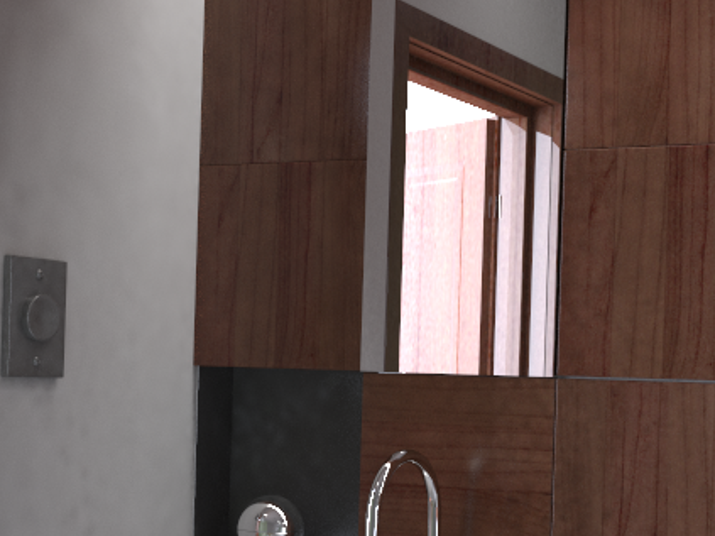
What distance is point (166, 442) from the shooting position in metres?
2.35

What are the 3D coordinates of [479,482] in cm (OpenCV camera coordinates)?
(17, 31, 213)

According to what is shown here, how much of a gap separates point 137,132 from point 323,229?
31 cm

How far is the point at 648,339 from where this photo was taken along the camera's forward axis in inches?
79.2

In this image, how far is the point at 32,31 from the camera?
2125 mm

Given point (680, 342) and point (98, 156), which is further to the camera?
point (98, 156)

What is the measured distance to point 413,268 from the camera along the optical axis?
2.21 m

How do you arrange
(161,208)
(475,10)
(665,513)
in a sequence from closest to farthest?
(665,513)
(475,10)
(161,208)

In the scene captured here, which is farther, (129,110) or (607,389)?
(129,110)

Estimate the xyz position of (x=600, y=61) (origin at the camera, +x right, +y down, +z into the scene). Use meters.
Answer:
(0.34, -0.29, 2.08)

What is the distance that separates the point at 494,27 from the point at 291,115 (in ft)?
1.19

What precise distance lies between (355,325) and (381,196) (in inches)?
7.7

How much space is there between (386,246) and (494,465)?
1.20ft

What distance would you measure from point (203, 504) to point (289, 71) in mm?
700

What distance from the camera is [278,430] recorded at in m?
2.46

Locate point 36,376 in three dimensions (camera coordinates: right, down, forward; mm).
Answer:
(-436, 150, 2098)

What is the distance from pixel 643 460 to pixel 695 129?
45 cm

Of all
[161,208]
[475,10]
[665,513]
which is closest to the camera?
[665,513]

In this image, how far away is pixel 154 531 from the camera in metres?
2.32

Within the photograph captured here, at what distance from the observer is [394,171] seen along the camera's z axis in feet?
7.35

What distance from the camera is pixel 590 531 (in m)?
2.03

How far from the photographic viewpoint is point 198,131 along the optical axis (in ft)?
7.98

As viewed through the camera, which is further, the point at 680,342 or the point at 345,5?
the point at 345,5
